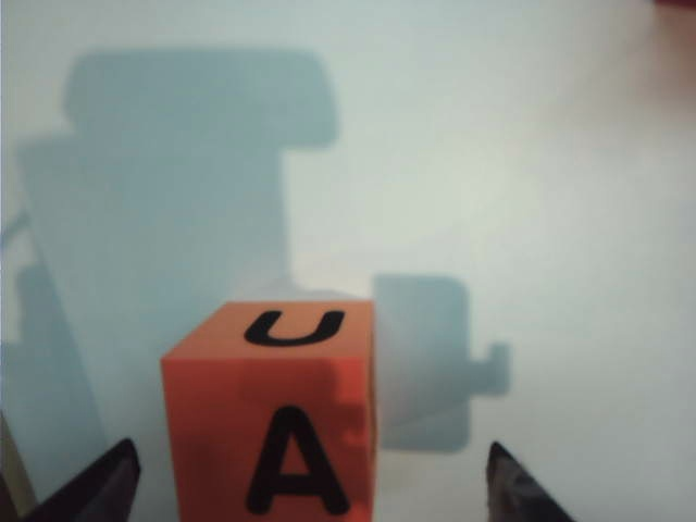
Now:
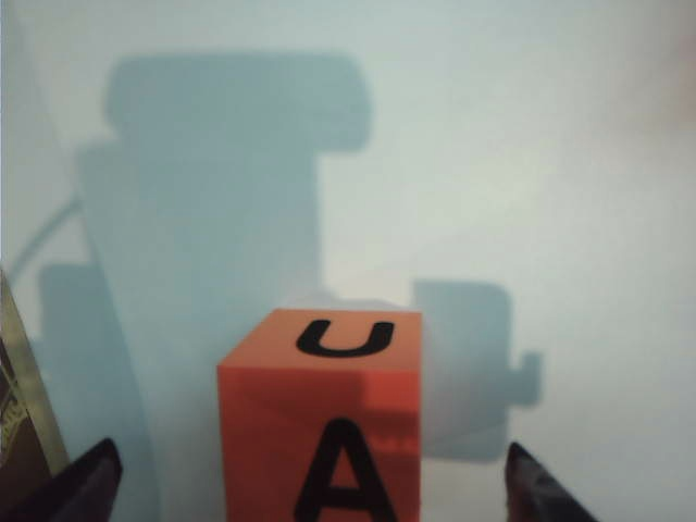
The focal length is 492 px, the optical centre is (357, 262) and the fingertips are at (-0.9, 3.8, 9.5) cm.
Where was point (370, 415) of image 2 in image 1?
[318, 402]
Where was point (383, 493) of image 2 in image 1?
[333, 476]
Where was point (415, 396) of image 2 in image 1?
[365, 382]
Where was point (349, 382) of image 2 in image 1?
[295, 370]
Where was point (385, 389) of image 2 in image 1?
[332, 376]
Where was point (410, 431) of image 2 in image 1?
[359, 415]
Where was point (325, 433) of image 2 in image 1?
[273, 421]
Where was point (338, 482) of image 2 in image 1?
[288, 468]
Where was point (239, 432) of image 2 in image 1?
[186, 423]
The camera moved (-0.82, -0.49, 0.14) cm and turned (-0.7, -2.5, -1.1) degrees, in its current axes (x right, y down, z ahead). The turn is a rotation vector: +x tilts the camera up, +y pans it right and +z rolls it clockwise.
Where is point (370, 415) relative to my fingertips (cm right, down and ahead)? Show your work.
Same point in image 1: (318, 402)
Lens distortion: small
Without the rotation = (318, 402) rotated by (0.7, 2.5, 1.1) degrees = (337, 395)
Parallax in x = 337 - 370 = -33 px
Pixels from centre = 337 - 357 = -20 px
Depth = (focal length * move right - pixels from centre * move ahead) / parallax = (492 * (-0.82) - (-20) * 0.14) / (-33) = (-403.44 - (-2.8)) / (-33) = -400.64 / (-33) = 12.1 cm
Right of the camera = (x - centre x) * depth / focal length = (370 - 357) * 12.1 / 492 = 0.3 cm
Down from the camera = (y - centre y) * depth / focal length = (415 - 262) * 12.1 / 492 = 3.8 cm
From the fingertips = (right, down, depth) - fingertips = (0.3, 3.8, 12.1) - (-0.9, 3.8, 9.5) = (1.2, 0.0, 2.6) cm
Between the fingers? no
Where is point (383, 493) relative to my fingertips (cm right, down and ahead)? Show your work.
Same point in image 1: (333, 476)
Lens distortion: small
Without the rotation = (333, 476) rotated by (0.7, 2.5, 1.1) degrees = (351, 468)
Parallax in x = 351 - 383 = -32 px
Pixels from centre = 351 - 357 = -6 px
Depth = (focal length * move right - pixels from centre * move ahead) / parallax = (492 * (-0.82) - (-6) * 0.14) / (-32) = (-403.44 - (-0.84)) / (-32) = -402.6 / (-32) = 12.6 cm
Right of the camera = (x - centre x) * depth / focal length = (383 - 357) * 12.6 / 492 = 0.7 cm
Down from the camera = (y - centre y) * depth / focal length = (493 - 262) * 12.6 / 492 = 5.9 cm
From the fingertips = (right, down, depth) - fingertips = (0.7, 5.9, 12.6) - (-0.9, 3.8, 9.5) = (1.6, 2.1, 3.1) cm
Between the fingers? no
